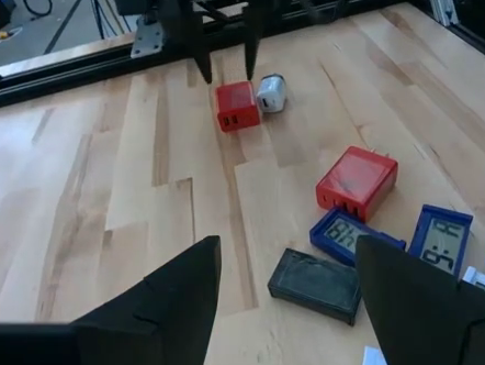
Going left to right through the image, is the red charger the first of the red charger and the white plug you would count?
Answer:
no
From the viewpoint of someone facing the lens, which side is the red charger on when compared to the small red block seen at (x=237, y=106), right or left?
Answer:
left
